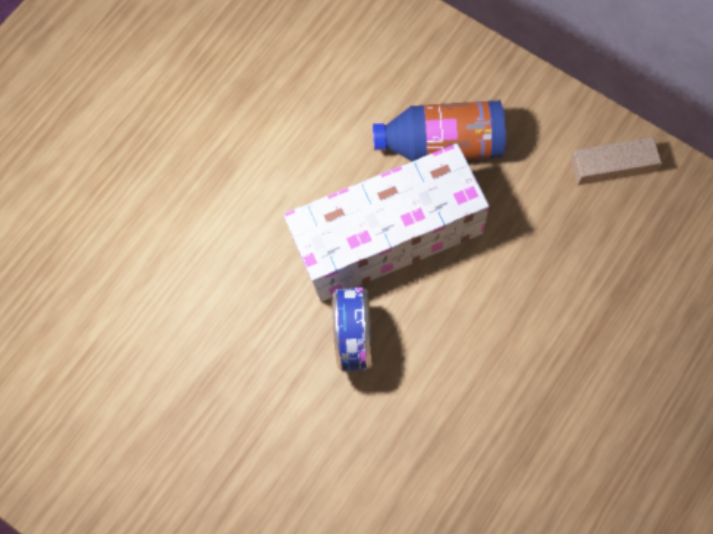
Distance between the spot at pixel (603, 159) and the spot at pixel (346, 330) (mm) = 354mm
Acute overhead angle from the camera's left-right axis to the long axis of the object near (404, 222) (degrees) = 23°
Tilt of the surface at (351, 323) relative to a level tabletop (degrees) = 6°
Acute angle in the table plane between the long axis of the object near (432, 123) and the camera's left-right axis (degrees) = 3°
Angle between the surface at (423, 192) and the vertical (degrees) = 90°
